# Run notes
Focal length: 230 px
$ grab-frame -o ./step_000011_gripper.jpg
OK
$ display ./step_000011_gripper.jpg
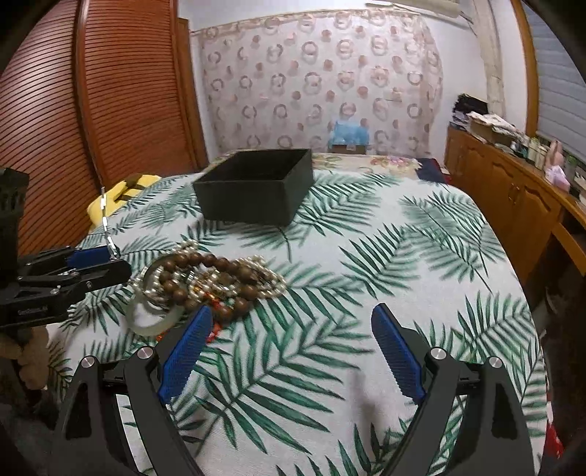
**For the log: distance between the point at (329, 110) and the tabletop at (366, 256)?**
It comes to 2052 mm.

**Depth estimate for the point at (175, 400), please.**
114 mm.

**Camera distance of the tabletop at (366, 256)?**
Roughly 209 mm.

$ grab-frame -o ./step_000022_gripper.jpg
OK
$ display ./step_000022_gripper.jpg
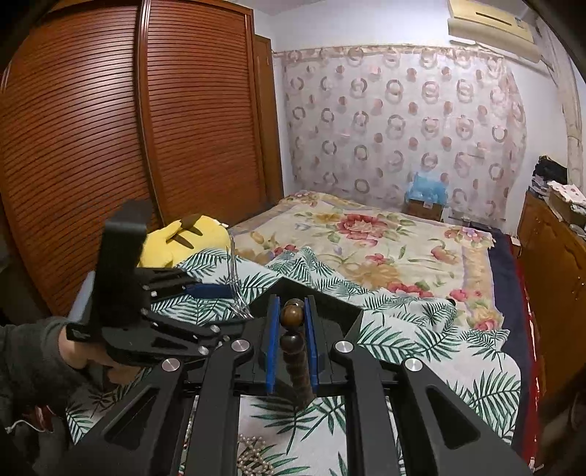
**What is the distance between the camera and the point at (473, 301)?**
About 606 mm.

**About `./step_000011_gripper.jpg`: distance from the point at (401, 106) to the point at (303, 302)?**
roughly 2146 mm

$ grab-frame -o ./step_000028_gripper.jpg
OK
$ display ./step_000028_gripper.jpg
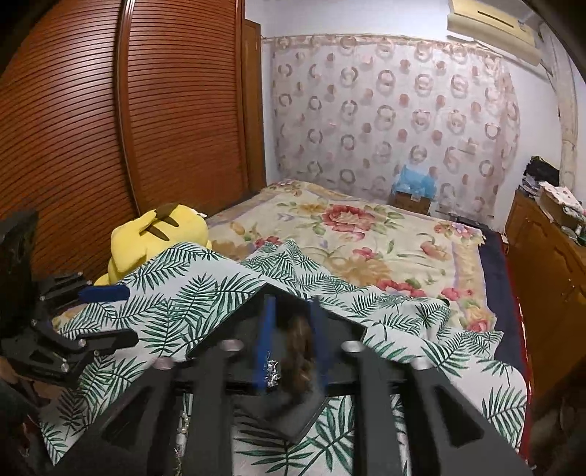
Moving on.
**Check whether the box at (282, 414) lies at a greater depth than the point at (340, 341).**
yes

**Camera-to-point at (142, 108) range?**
Estimated at 625 mm.

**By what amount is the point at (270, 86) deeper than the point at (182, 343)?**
by 1586 mm

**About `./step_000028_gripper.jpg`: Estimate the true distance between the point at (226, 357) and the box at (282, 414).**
Approximately 157 mm.

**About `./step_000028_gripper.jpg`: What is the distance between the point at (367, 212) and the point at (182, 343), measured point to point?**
Looks like 1118 mm.

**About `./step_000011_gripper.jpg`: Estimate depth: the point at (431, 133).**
It's about 1639 mm away.

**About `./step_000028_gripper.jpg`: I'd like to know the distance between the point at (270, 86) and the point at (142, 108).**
About 1645 mm.

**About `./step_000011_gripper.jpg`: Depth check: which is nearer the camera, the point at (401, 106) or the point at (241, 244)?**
That's the point at (241, 244).

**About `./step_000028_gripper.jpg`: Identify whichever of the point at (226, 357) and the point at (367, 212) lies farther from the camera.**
That's the point at (367, 212).

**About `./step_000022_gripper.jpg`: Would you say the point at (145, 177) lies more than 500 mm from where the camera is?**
yes

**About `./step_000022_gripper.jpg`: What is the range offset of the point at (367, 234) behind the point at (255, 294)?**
716 mm farther.

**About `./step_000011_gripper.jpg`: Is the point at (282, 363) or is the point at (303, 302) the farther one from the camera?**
The point at (303, 302) lies farther out.

